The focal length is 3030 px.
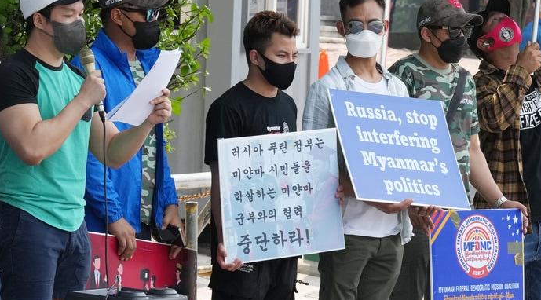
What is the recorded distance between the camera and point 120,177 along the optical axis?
42.6 ft

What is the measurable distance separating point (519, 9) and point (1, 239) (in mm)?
32638

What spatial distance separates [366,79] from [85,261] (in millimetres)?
2109

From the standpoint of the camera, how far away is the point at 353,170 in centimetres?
1309

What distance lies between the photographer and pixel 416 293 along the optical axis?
1423cm

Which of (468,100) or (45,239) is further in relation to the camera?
(468,100)

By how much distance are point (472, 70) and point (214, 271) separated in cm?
4270

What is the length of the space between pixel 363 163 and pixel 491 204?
1.50 meters

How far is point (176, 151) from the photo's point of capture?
87.2ft

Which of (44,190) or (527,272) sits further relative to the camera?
(527,272)

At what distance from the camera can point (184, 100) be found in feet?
87.5

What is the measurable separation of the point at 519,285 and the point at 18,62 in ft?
11.9

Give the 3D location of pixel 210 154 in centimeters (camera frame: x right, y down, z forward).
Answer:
(-26, 2, 1313)

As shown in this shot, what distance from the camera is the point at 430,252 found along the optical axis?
45.1 ft

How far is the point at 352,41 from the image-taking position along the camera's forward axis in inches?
530

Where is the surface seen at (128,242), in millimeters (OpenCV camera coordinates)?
(-598, 388, 12742)

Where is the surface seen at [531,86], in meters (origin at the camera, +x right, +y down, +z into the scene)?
(1.28, -0.31, 14.92)

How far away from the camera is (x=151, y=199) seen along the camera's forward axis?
13.5 meters

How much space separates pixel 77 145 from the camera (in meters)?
11.8

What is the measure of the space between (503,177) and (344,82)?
1.47 meters

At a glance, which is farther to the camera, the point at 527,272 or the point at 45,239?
the point at 527,272
